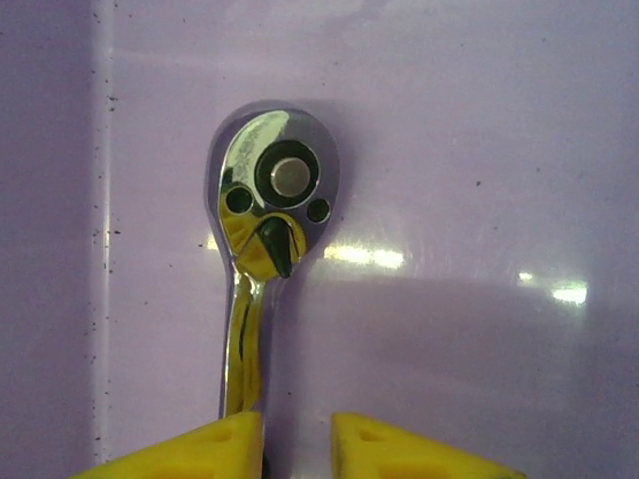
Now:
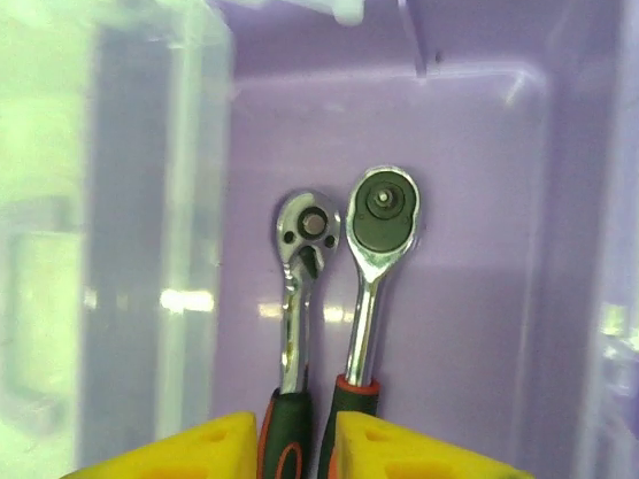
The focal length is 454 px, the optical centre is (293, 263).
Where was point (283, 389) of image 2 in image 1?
hidden
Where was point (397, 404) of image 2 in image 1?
hidden
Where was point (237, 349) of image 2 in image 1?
[159, 372]
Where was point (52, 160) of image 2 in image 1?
out of view
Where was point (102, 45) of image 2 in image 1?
out of view
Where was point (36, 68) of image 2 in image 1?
out of view
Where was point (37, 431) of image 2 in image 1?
out of view
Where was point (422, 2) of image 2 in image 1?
out of view
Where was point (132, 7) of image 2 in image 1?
out of view
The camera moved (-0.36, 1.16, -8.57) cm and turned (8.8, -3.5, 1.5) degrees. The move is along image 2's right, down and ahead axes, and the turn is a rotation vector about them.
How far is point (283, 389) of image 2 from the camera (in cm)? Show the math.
Same point in image 1: hidden, so can't triangulate
Depth ≈ 18.6 cm
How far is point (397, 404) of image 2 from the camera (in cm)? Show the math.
Same point in image 1: hidden, so can't triangulate
Depth ≈ 18.6 cm
